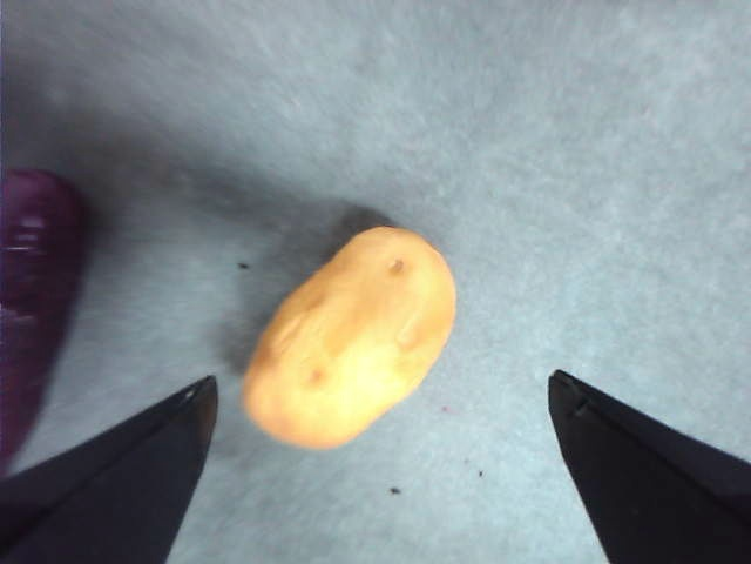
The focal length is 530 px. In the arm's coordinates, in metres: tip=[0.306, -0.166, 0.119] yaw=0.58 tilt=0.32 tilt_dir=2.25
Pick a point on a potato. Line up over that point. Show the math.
Potato: pixel (352, 334)
Where the gripper would land: (389, 351)
Gap right in the image ≈ -0.013 m
Gap up in the image ≈ 0.006 m
Image right, in the arm's axes = (cos(yaw), sin(yaw)) = (cos(0.58), sin(0.58)) = (0.836, 0.548)
Image up, in the arm's axes = (-sin(yaw), cos(yaw)) = (-0.548, 0.836)
Move = gap right · image right + gap up · image up = -0.013 · (0.836, 0.548) + 0.006 · (-0.548, 0.836) = (-0.014, -0.002) m
New position = tip + move = (0.306, -0.166) + (-0.014, -0.002) = (0.292, -0.168) m
Length of the move = √((-0.014)² + (-0.002)²) = 0.014 m
Lined up before moving (within 0.02 m)? 0.014 < 0.02, so yes
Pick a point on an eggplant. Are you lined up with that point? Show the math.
Eggplant: pixel (29, 282)
Where the gripper would land: (389, 351)
Gap right in the image ≈ -0.138 m
Gap up in the image ≈ 0.025 m
Image right, in the arm's axes = (cos(yaw), sin(yaw)) = (cos(0.58), sin(0.58)) = (0.836, 0.548)
Image up, in the arm's axes = (-sin(yaw), cos(yaw)) = (-0.548, 0.836)
Move = gap right · image right + gap up · image up = -0.138 · (0.836, 0.548) + 0.025 · (-0.548, 0.836) = (-0.129, -0.055) m
New position = tip + move = (0.306, -0.166) + (-0.129, -0.055) = (0.177, -0.221) m
Length of the move = √((-0.129)² + (-0.055)²) = 0.140 m
Lined up (within 0.02 m)? 0.140 ≥ 0.02, so no
